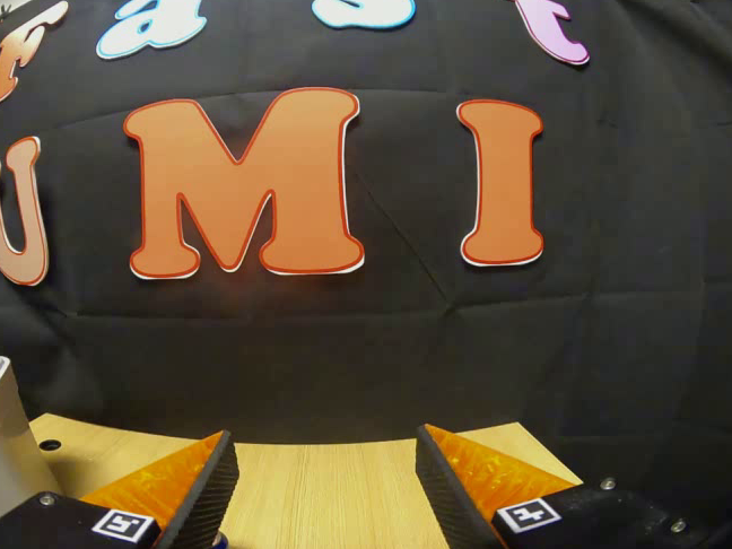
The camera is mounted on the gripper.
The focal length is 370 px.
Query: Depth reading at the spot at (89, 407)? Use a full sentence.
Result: By my estimate, the spot at (89, 407) is 50.9 centimeters from the camera.
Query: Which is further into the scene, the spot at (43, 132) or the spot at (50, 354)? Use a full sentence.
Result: Between the spot at (43, 132) and the spot at (50, 354), the object deeper in the scene is the spot at (50, 354).
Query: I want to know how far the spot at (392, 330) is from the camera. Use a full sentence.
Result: Relative to the camera, the spot at (392, 330) sits at a depth of 52.8 centimeters.
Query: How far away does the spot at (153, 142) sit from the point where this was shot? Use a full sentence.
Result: The photo places the spot at (153, 142) at a depth of 42.5 centimeters.
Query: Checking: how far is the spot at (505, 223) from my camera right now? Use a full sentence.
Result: Seen from the camera, the spot at (505, 223) lies at a depth of 51.1 centimeters.
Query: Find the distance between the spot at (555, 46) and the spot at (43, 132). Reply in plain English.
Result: Straight-line distance, the spot at (555, 46) to the spot at (43, 132): 96.6 centimeters.
